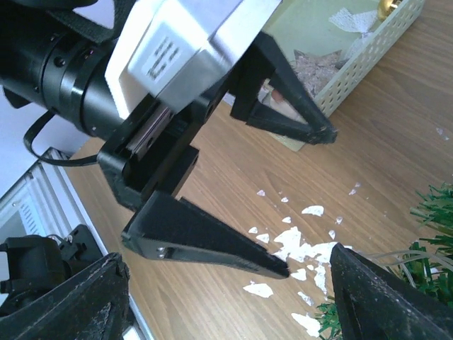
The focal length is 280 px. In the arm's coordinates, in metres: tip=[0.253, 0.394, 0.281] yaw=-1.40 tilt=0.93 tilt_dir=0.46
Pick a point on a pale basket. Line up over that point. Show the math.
Pale basket: pixel (389, 31)
Going straight down, the gripper lands at: (257, 272)
Offset right in the image ≈ 0.138 m
Offset up in the image ≈ 0.288 m
Image right, in the arm's axes = (cos(yaw), sin(yaw)) = (cos(-1.40), sin(-1.40)) = (0.170, -0.985)
Image up, in the arm's axes = (-sin(yaw), cos(yaw)) = (0.985, 0.170)
Move = offset right × image right + offset up × image up = 0.138 × (0.170, -0.985) + 0.288 × (0.985, 0.170) = (0.307, -0.087) m
New position = tip + move = (0.253, 0.394) + (0.307, -0.087) = (0.560, 0.307) m
Length of the move = √(0.307² + (-0.087)²) = 0.319 m
Lined up already (within 0.02 m)? 0.319 ≥ 0.02, so no
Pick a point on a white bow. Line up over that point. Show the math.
White bow: pixel (361, 23)
Going straight down, the gripper lands at: (257, 272)
Offset right in the image ≈ 0.120 m
Offset up in the image ≈ 0.352 m
Image right, in the arm's axes = (cos(yaw), sin(yaw)) = (cos(-1.40), sin(-1.40)) = (0.170, -0.985)
Image up, in the arm's axes = (-sin(yaw), cos(yaw)) = (0.985, 0.170)
Move = offset right × image right + offset up × image up = 0.120 × (0.170, -0.985) + 0.352 × (0.985, 0.170) = (0.367, -0.058) m
New position = tip + move = (0.253, 0.394) + (0.367, -0.058) = (0.620, 0.336) m
Length of the move = √(0.367² + (-0.058)²) = 0.372 m
Lined up already (within 0.02 m)? 0.372 ≥ 0.02, so no
